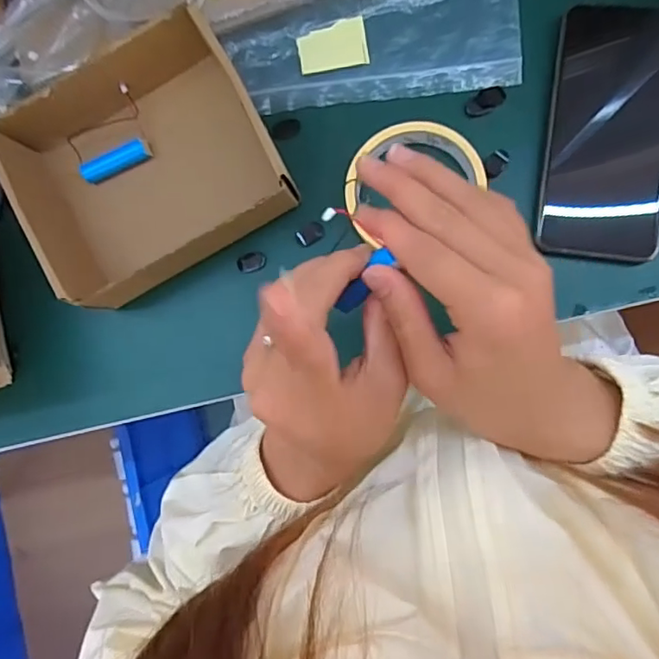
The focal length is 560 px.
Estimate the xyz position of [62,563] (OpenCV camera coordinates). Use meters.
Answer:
(-0.584, 0.512, 1.238)

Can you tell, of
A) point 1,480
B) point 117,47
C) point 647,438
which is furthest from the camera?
point 1,480

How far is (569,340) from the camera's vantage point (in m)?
0.502

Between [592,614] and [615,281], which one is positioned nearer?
[592,614]

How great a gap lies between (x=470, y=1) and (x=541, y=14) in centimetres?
5.0

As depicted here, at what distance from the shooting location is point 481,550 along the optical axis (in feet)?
0.689

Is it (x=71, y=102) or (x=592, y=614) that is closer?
(x=592, y=614)

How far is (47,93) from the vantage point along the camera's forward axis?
1.166 ft

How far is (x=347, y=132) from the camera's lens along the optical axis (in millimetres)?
398

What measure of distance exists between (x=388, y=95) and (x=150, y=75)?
169 millimetres

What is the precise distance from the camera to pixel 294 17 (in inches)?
15.56

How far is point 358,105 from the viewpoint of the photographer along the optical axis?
39.2 centimetres

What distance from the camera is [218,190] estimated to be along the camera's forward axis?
1.406 feet

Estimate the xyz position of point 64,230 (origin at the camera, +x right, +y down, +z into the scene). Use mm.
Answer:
(-183, -69, 385)

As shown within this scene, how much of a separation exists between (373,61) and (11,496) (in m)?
1.153

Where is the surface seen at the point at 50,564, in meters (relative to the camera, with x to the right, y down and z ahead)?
(-0.602, 0.506, 1.220)

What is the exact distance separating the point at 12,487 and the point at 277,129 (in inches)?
42.56

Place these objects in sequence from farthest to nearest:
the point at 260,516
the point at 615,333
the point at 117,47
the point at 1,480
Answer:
the point at 1,480 → the point at 615,333 → the point at 117,47 → the point at 260,516

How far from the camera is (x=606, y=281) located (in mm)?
366

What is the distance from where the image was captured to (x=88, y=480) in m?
1.285

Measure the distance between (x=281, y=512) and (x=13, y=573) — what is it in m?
1.131

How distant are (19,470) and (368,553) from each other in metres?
1.177

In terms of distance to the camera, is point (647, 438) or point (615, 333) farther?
point (615, 333)
